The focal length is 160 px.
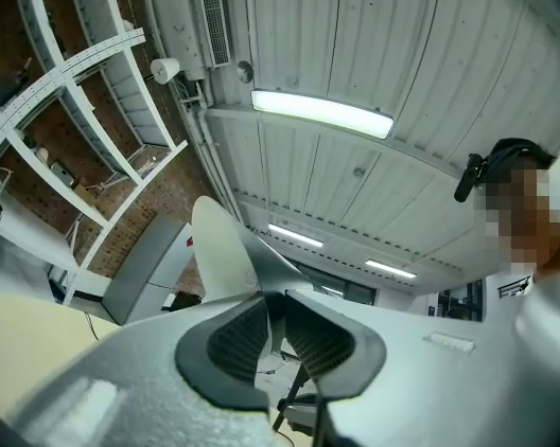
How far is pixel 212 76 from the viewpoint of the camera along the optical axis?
1.36 meters

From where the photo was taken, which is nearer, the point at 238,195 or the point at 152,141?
the point at 152,141

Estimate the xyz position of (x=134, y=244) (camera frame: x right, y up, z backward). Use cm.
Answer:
(-187.5, -29.3, -161.5)

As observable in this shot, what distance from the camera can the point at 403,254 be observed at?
2.70 meters

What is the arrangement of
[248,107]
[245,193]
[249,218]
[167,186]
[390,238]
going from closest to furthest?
[248,107] → [167,186] → [390,238] → [245,193] → [249,218]

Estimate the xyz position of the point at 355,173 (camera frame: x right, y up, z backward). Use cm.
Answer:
(96.9, 63.2, -188.3)

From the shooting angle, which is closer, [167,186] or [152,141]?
[152,141]

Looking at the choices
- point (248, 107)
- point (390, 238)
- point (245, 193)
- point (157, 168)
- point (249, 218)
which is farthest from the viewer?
point (249, 218)

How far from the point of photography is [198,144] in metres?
1.90

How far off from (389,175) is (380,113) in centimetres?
97.2

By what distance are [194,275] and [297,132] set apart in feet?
11.53

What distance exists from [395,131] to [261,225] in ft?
11.84

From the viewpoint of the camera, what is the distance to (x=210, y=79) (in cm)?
138.1

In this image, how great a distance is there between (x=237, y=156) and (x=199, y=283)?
122.39 inches

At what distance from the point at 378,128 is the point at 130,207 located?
8.628ft

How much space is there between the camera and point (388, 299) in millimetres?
3975

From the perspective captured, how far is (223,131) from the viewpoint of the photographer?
2.10m

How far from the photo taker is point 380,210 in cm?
221.4

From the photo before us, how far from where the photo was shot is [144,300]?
1.36 metres

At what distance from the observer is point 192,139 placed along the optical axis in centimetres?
194.9

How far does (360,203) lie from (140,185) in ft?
8.65

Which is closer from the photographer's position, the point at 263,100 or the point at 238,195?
the point at 263,100

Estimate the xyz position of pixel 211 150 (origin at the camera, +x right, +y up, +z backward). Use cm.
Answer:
(-93.7, 99.9, -196.1)
